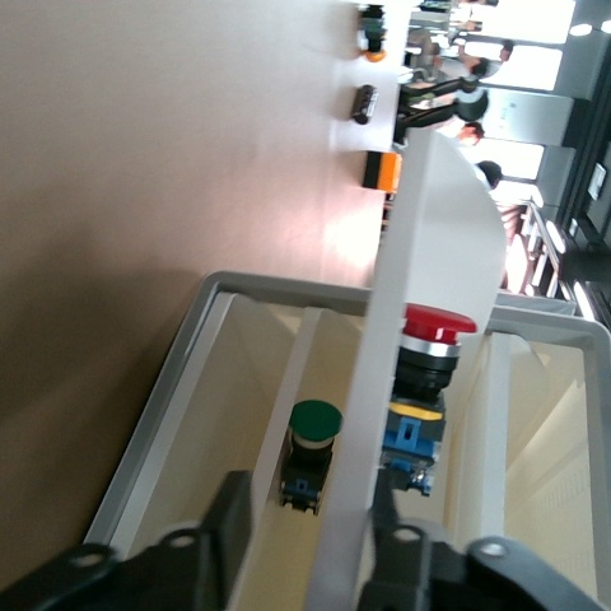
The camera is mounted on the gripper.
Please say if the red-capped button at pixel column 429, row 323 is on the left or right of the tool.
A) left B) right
B) right
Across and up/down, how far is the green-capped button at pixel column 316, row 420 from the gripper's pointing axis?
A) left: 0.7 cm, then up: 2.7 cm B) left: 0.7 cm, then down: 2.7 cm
B) left: 0.7 cm, then down: 2.7 cm
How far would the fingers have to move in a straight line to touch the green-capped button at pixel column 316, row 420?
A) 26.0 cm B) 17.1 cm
B) 17.1 cm
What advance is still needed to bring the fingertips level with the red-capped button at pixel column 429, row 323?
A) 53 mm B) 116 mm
A) 53 mm
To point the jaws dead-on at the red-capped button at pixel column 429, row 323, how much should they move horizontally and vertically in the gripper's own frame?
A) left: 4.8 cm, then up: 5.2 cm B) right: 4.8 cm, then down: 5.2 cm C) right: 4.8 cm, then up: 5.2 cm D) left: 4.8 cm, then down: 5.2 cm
C) right: 4.8 cm, then up: 5.2 cm
